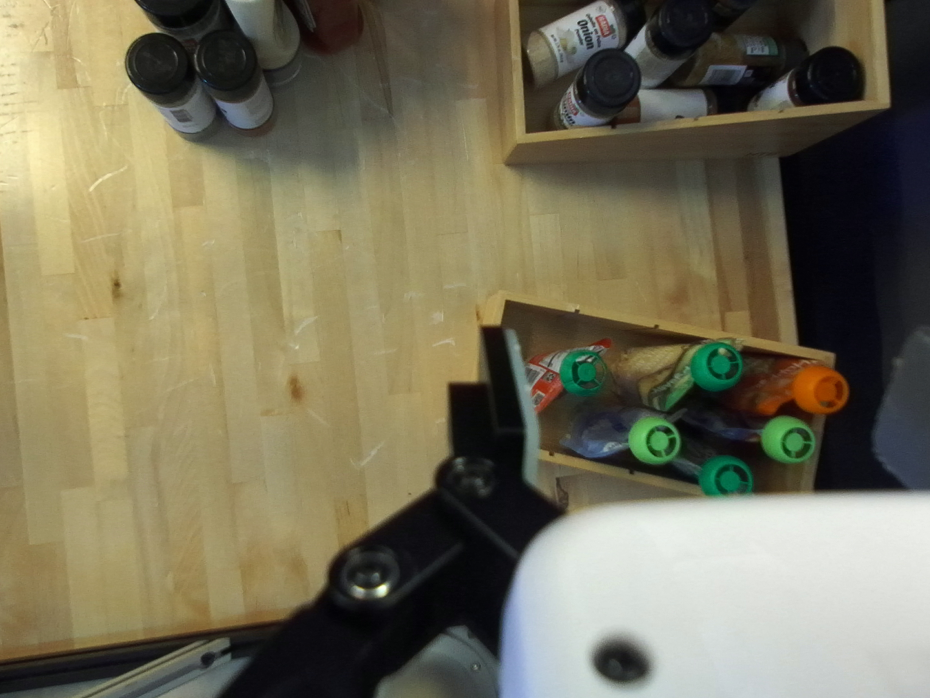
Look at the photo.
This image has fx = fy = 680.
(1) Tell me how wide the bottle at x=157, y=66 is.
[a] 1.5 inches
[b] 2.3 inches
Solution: a
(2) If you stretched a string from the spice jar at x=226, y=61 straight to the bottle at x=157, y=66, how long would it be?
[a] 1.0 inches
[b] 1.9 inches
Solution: b
